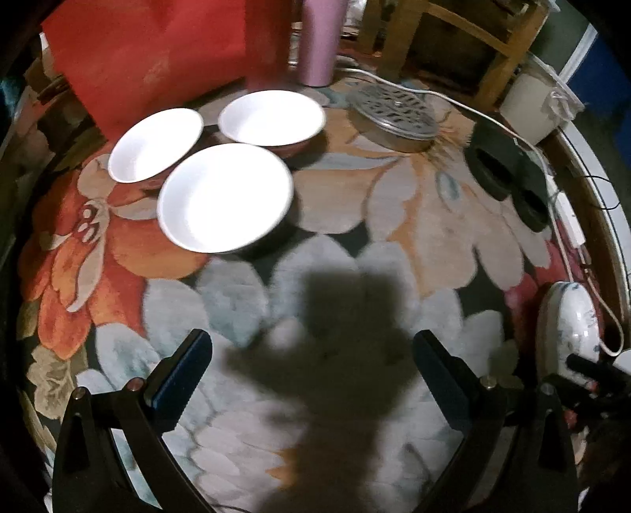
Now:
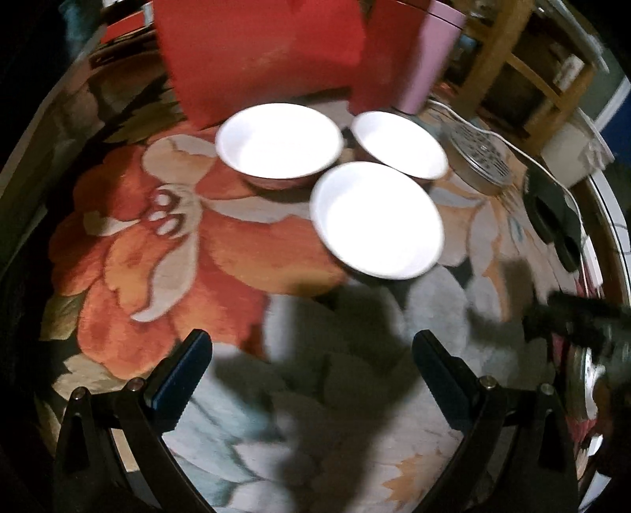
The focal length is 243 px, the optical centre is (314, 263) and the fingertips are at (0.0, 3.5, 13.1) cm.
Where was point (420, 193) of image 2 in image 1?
[272, 160]
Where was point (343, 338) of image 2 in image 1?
[203, 314]
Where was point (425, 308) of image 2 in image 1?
[296, 282]
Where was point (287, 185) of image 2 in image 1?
[158, 183]
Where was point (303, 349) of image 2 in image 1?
[170, 325]
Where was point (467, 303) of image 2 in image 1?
[357, 273]
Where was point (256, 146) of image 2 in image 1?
[146, 154]
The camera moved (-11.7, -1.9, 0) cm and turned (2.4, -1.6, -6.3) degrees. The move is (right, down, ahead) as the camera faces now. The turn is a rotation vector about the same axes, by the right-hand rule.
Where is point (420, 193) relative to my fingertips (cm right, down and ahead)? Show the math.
In image 1: (272, 160)
Lens distortion: too large to triangulate
Estimated depth: about 19.9 cm
Right of the camera: about 9.6 cm
Down from the camera: about -6.3 cm
Offset = (right, down, depth) - fingertips = (9.6, -6.3, 19.9) - (0.0, 3.5, 13.1) = (9.6, -9.8, 6.8) cm
Is that point where the fingertips would close? no
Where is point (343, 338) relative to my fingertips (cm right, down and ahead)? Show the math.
In image 1: (203, 314)
Lens distortion: too large to triangulate
Estimated depth: about 19.0 cm
Right of the camera: about 2.4 cm
Down from the camera: about 6.1 cm
Offset = (right, down, depth) - fingertips = (2.4, 6.1, 19.0) - (0.0, 3.5, 13.1) = (2.4, 2.6, 5.9) cm
Is that point where the fingertips would close? no
